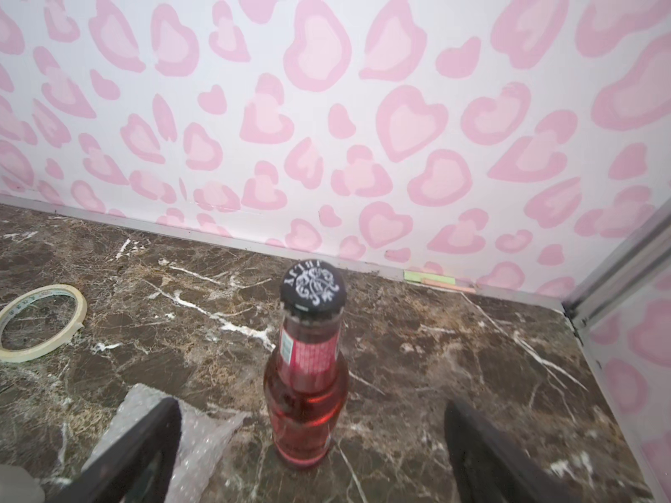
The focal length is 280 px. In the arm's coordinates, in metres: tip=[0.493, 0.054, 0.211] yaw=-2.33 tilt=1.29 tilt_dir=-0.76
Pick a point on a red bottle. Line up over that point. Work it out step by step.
Red bottle: at (305, 378)
Going straight down, the gripper lands: below the picture
Offset right in the picture ≈ -0.003 m
Offset up in the picture ≈ 0.028 m
Picture right, in the arm's axes = (cos(yaw), sin(yaw)) = (cos(-2.33), sin(-2.33)) = (-0.688, -0.725)
Picture up, in the arm's axes = (-sin(yaw), cos(yaw)) = (0.725, -0.688)
Move = offset right × picture right + offset up × picture up = -0.003 × (-0.688, -0.725) + 0.028 × (0.725, -0.688) = (0.022, -0.017) m
Target = tip + move = (0.493, 0.054) + (0.022, -0.017) = (0.515, 0.037) m
Length of the move = √(0.022² + (-0.017)²) = 0.028 m
Lined up before moving (within 0.02 m)? 0.028 ≥ 0.02, so no
